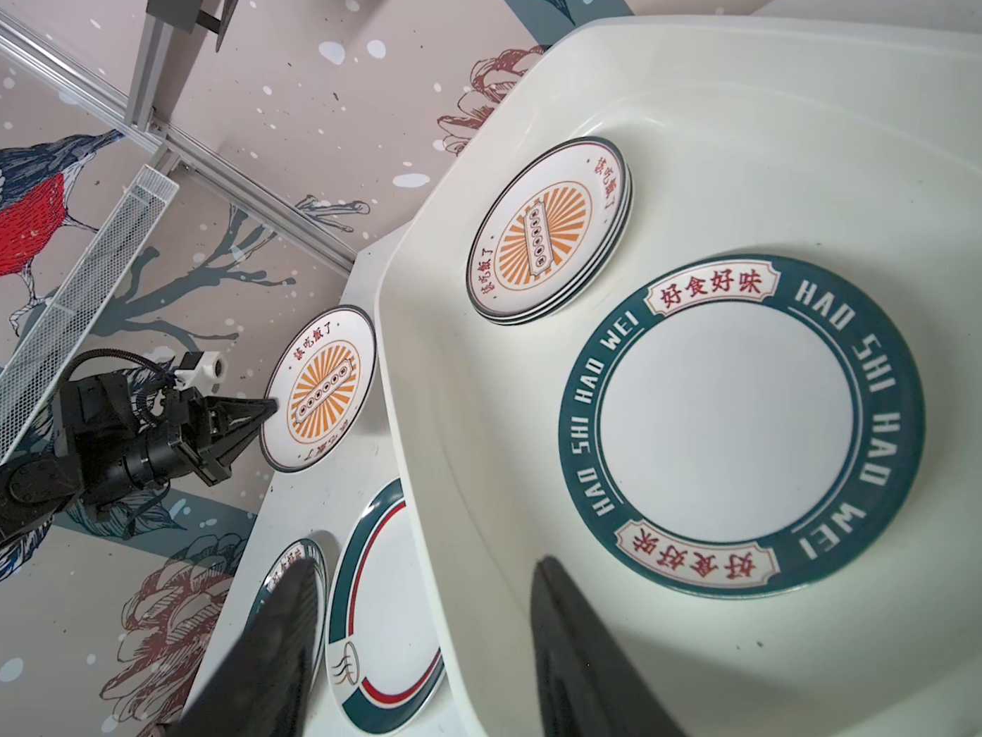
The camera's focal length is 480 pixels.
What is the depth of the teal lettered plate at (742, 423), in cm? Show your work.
Actual size ≈ 17.2 cm
Edge pixels: (699, 263), (783, 589)
Size in the image = √((783 − 699)² + (589 − 263)²) = 337 px
Distance from the camera = focal length × actual size ÷ size in the image = 480 × 17.2 ÷ 337 = 24.5 cm
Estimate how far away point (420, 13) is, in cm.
51.3
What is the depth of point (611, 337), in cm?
33.4
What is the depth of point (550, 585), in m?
0.08
